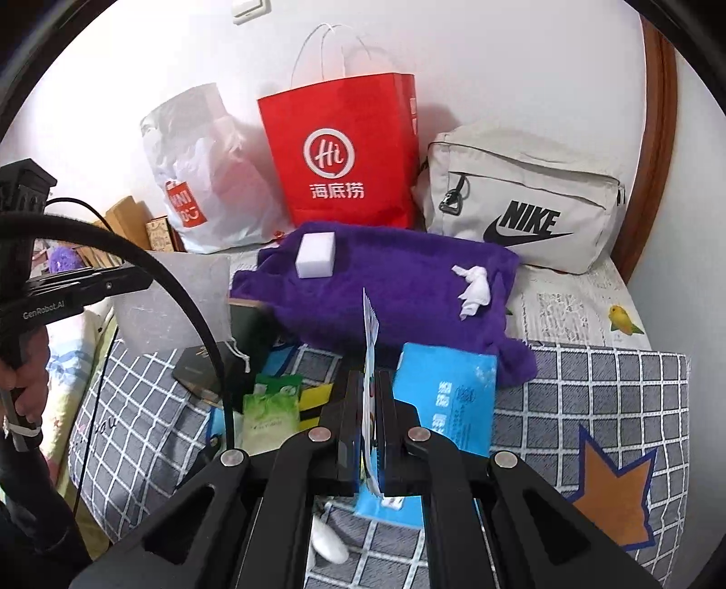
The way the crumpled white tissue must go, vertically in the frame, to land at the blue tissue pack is down.
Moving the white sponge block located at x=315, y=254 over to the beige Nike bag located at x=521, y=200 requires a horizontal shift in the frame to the right.
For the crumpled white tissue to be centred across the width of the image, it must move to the left.
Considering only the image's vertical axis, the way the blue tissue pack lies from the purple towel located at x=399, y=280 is down.
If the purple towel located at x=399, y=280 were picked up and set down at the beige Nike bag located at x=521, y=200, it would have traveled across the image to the right.
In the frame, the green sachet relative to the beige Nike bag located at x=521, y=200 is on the left.
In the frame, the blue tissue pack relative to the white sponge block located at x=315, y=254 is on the right.
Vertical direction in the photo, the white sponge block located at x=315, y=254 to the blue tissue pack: down.
